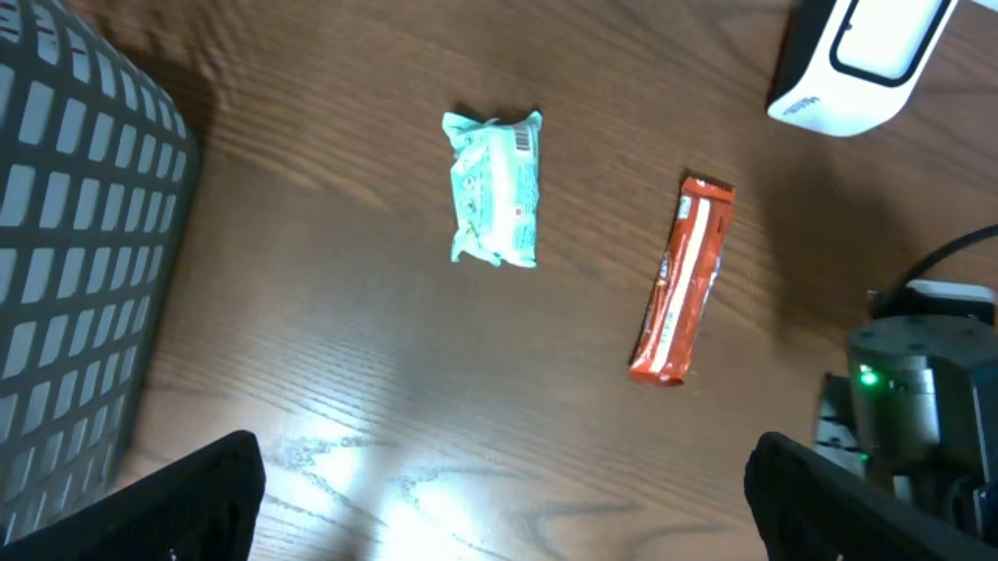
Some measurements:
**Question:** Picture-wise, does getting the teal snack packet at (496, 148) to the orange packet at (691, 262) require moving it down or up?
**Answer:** down

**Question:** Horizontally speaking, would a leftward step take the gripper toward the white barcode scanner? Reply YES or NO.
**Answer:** NO

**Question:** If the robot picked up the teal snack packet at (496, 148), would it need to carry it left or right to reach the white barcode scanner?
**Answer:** right

